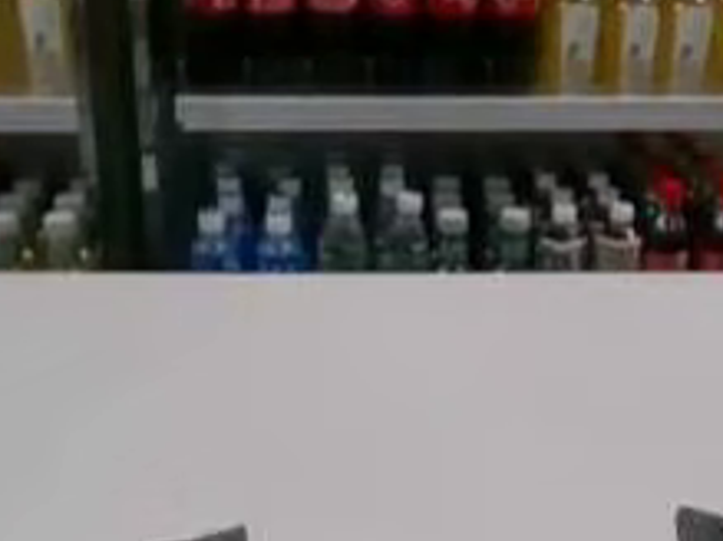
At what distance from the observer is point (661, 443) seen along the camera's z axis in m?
0.470

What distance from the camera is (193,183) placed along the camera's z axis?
4.671ft

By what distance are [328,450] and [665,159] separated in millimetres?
1136

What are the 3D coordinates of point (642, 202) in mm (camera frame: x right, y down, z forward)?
(371, -89, 1425)

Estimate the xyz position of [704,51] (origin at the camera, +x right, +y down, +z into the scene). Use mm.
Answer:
(424, -270, 1328)

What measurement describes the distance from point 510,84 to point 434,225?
20.4 cm

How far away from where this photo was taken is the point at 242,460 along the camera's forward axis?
0.455m

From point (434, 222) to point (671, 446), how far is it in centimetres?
95.9

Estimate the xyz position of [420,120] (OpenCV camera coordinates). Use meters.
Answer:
(0.074, -0.179, 1.321)

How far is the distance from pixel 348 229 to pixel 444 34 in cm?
26.4

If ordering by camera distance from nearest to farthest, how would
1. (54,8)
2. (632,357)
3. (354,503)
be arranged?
(354,503) < (632,357) < (54,8)

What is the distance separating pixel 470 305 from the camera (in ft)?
1.972

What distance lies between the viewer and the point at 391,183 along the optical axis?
143.8 centimetres

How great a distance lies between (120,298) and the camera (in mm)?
601

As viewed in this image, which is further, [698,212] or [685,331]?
[698,212]

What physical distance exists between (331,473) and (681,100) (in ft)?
3.345

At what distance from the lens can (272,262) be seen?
1380mm

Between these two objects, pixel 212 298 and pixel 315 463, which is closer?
pixel 315 463

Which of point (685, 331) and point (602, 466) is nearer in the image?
point (602, 466)

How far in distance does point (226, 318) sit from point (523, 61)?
86.4cm

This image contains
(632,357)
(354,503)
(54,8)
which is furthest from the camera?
(54,8)

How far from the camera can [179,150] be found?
1338 millimetres

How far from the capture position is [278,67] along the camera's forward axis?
4.376ft
